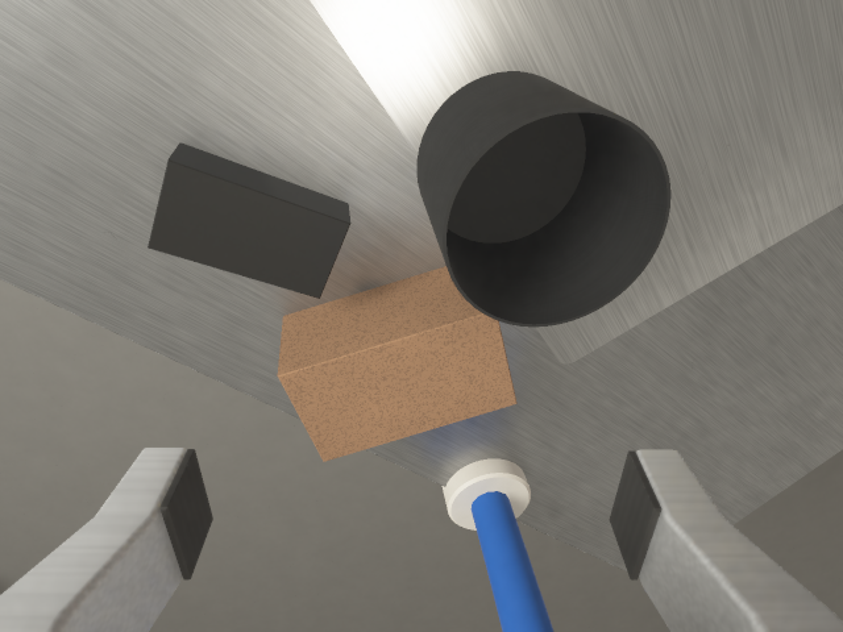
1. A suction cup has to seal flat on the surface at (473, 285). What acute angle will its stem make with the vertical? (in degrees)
89°
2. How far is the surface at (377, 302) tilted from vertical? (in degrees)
0°
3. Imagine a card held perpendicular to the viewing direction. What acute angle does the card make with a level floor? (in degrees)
34°
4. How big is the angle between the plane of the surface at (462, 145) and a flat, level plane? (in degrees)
89°
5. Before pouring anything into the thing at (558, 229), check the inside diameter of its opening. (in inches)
5 in
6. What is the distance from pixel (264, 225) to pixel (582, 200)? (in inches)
9 in
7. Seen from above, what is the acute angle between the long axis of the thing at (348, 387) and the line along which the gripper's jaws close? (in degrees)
15°
